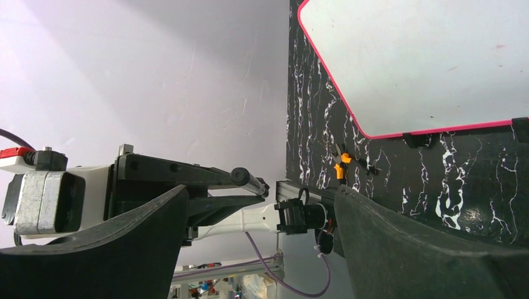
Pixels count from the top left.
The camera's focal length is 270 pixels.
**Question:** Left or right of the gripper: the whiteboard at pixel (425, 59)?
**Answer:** Right

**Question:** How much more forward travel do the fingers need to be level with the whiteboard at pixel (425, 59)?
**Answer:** 22.8 centimetres

